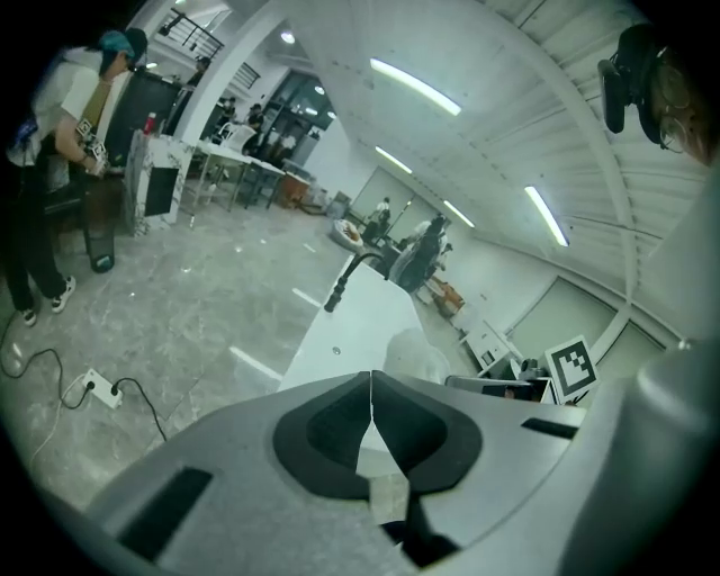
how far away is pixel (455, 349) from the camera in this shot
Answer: 3.05 m
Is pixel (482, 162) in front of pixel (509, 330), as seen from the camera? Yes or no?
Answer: yes
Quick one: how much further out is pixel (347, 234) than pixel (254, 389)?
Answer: 3.10 m
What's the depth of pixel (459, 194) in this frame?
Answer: 3.88 m
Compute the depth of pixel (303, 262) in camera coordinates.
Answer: 2.16 m
